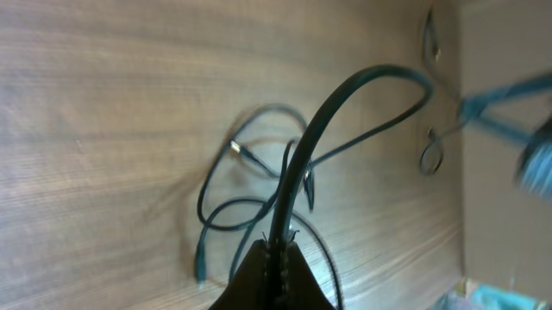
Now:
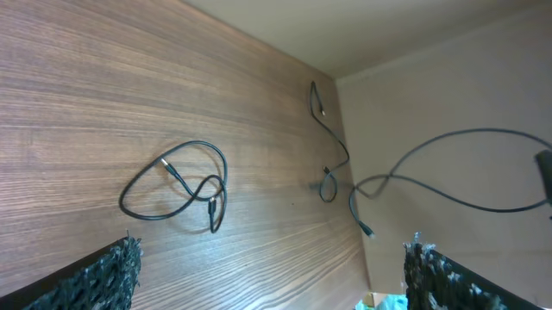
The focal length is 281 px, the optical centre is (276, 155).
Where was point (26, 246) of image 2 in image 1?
[66, 235]
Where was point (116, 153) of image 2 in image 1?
[168, 117]
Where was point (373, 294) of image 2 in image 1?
[466, 280]
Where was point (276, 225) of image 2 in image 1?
[363, 203]
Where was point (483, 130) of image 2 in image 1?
out of view
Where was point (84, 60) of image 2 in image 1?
out of view
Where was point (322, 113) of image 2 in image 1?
[435, 56]
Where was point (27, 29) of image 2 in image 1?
out of view
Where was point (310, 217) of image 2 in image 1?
[405, 193]
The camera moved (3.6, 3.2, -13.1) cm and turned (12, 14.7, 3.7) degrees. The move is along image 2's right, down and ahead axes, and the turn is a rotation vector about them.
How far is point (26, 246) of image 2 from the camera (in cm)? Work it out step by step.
Same point in image 1: (66, 235)
Lens distortion: small
Without the rotation = (66, 235) rotated by (-12, -14.7, -3.7) degrees = (-104, 364)
Shift in x = -104 - 26 = -130 px
Pixels from centre = -104 - 276 = -380 px
Depth = (focal length * move right - pixels from centre * move ahead) / shift = (281 * 3.6 - (-380) * (-13.1)) / (-130) = (1011.6 - 4978) / (-130) = -3966.4 / (-130) = 30.5 cm
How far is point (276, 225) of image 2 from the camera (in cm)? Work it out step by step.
Same point in image 1: (363, 203)
Lens distortion: small
Without the rotation = (363, 203) rotated by (-12, -14.7, -3.7) degrees = (296, 260)
Shift in y = 260 - 225 = 35 px
Pixels from centre = 260 - 155 = 105 px
Depth = (focal length * move down - pixels from centre * move ahead) / shift = (281 * 3.2 - 105 * (-13.1)) / 35 = (899.2 - (-1375.5)) / 35 = 2274.7 / 35 = 65.0 cm
